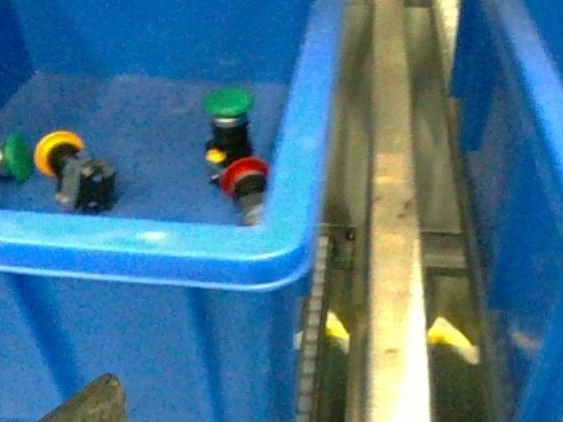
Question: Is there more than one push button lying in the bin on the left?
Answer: Yes, there are several.

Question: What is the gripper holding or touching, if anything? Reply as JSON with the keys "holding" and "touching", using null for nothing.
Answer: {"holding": null, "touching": null}

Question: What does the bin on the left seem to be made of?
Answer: It seems to be made of smooth, shiny plastic.

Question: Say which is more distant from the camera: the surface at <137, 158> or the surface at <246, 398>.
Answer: the surface at <137, 158>

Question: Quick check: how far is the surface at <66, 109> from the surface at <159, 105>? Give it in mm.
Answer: approximately 91 mm

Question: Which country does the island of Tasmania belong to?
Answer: Tasmania belongs to Australia.

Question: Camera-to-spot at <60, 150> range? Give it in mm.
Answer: approximately 544 mm

